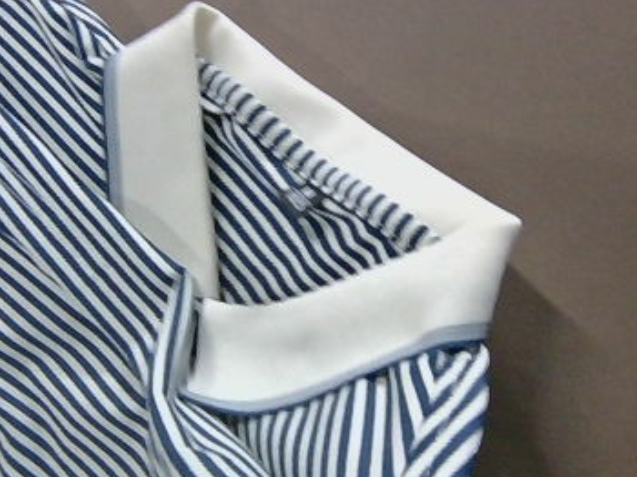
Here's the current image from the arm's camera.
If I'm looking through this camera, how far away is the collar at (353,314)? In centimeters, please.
24.7 cm
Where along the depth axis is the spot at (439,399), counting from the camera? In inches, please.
8.7 in
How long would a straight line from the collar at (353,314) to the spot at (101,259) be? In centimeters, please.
9.2 cm
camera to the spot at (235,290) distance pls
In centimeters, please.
28.2 cm
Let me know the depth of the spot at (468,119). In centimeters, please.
30.7 cm
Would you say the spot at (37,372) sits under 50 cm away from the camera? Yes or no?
Yes
